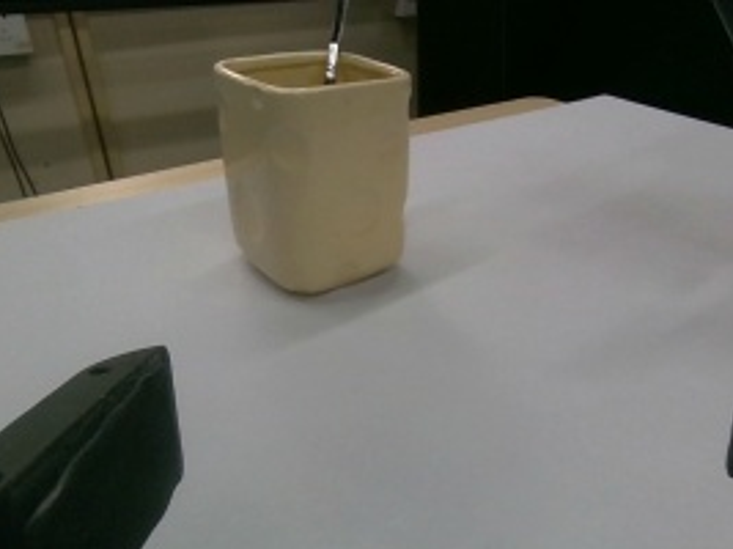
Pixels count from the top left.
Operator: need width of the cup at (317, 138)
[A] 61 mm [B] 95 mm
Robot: [B]
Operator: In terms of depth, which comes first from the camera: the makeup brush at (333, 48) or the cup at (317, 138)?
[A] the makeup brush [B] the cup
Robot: [B]
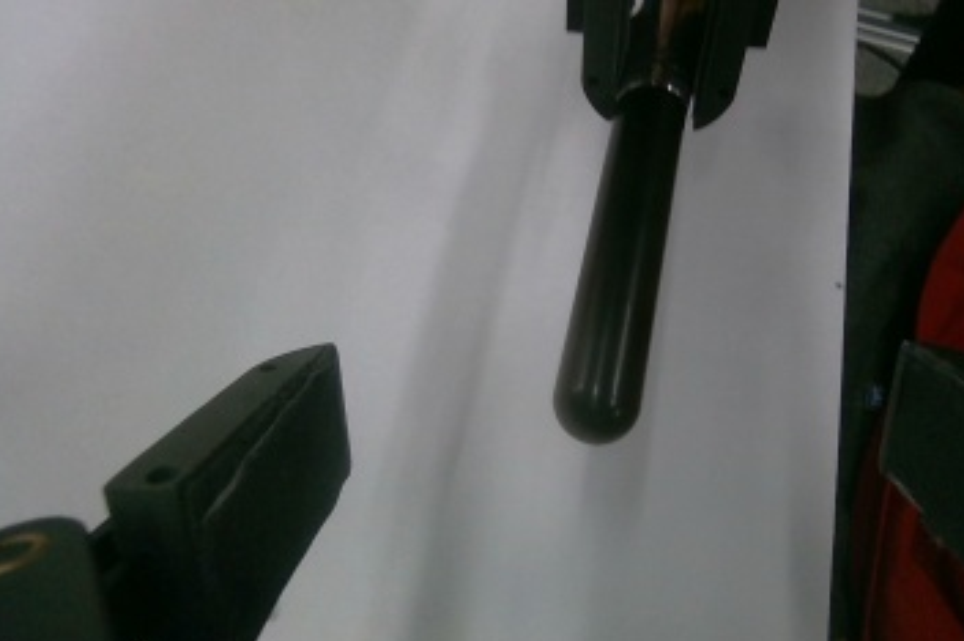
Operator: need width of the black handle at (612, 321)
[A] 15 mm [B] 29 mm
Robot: [A]
